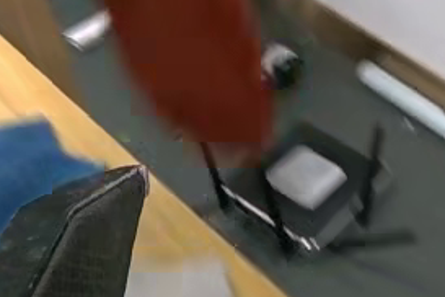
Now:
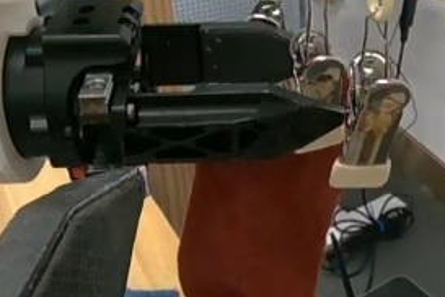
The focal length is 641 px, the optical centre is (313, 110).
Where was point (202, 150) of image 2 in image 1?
moved
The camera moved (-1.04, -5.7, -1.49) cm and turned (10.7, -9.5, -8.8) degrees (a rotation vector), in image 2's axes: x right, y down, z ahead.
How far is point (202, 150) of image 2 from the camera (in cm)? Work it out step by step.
Same point in image 1: it moved, so can't triangulate
Depth ≈ 20.7 cm
